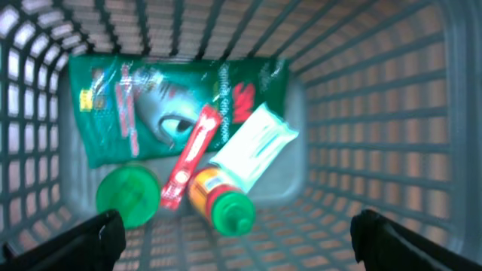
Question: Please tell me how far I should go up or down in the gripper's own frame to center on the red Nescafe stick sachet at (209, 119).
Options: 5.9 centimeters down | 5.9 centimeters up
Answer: 5.9 centimeters down

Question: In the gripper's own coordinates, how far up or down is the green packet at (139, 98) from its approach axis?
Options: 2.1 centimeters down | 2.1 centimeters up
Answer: 2.1 centimeters down

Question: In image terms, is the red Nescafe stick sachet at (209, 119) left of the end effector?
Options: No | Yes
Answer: Yes

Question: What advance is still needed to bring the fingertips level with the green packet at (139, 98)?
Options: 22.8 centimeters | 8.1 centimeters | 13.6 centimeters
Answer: 22.8 centimeters

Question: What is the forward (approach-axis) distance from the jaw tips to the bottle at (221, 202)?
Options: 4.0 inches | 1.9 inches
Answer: 4.0 inches

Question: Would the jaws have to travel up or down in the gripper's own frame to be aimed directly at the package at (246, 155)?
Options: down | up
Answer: down

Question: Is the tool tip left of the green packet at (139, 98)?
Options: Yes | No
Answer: No

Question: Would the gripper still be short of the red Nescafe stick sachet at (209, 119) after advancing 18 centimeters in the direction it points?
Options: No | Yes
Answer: Yes

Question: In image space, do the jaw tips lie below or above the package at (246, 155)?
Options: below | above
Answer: below

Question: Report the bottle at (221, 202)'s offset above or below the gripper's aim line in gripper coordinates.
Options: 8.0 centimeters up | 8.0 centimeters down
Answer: 8.0 centimeters down

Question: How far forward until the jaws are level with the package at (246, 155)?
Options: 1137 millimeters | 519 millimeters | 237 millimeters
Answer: 237 millimeters

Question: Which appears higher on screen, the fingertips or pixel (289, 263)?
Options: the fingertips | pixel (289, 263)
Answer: the fingertips

